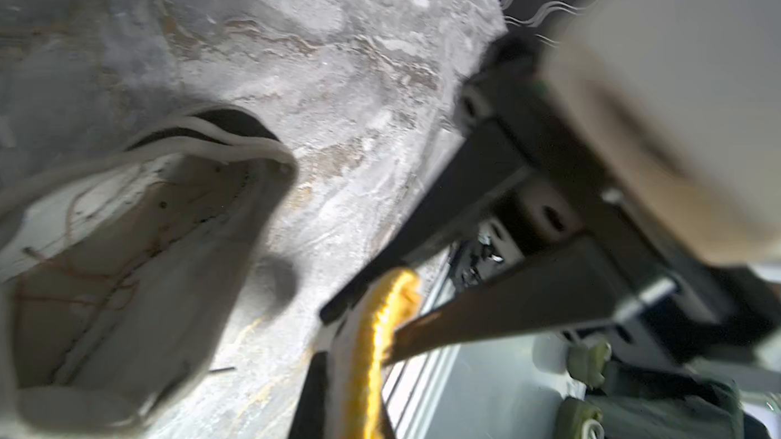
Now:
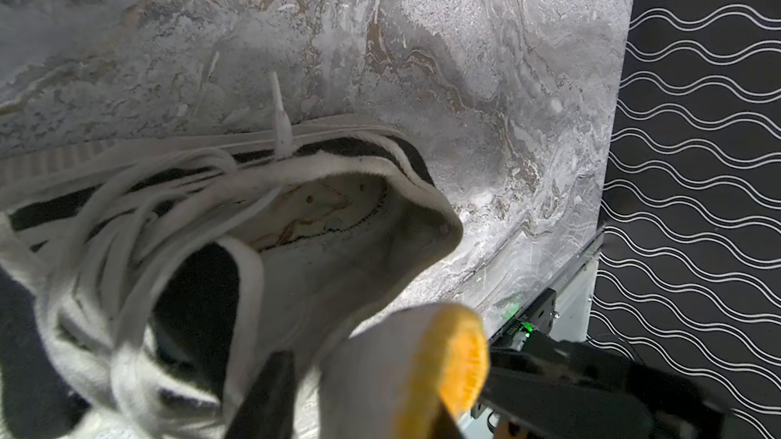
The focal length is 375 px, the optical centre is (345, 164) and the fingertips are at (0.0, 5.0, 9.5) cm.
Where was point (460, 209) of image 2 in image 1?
[360, 139]
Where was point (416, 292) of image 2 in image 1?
[351, 232]
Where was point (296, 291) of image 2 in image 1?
[182, 287]
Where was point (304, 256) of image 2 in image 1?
[182, 256]
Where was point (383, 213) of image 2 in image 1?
[252, 181]
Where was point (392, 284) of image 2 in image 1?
[252, 244]
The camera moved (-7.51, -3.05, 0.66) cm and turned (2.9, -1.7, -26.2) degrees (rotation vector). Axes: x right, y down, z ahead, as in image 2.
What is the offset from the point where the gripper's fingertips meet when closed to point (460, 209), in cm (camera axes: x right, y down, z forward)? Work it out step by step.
Match in image 1: (360, 139)
Lens distortion: small
Without the rotation = (360, 139) rotated by (-2.9, 1.7, 26.2) degrees = (376, 169)
Disparity in x = 376 - 460 = -84 px
Pixels from centre = 376 - 345 = 31 px
Depth = (focal length * move right - pixels from centre * move ahead) / disparity = (375 * (-7.51) - 31 * 0.66) / (-84) = (-2816.25 - 20.46) / (-84) = -2836.71 / (-84) = 33.8 cm
Right of the camera ~ 10.4 cm
Down from the camera ~ 3.8 cm
Offset = (right, down, depth) - fingertips = (10.4, 3.8, 33.8) - (0.0, 5.0, 9.5) = (10.4, -1.2, 24.3) cm
Between the fingers? no
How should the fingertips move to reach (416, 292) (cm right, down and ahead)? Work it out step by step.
Match in image 1: (351, 232)
Lens distortion: small
Without the rotation = (351, 232) rotated by (-2.9, 1.7, 26.2) degrees = (327, 249)
Disparity in x = 327 - 416 = -89 px
Pixels from centre = 327 - 345 = -18 px
Depth = (focal length * move right - pixels from centre * move ahead) / disparity = (375 * (-7.51) - (-18) * 0.66) / (-89) = (-2816.25 - (-11.88)) / (-89) = -2804.37 / (-89) = 31.5 cm
Right of the camera ~ 6.0 cm
Down from the camera ~ 10.1 cm
Offset = (right, down, depth) - fingertips = (6.0, 10.1, 31.5) - (0.0, 5.0, 9.5) = (6.0, 5.1, 22.0) cm
Between the fingers? no
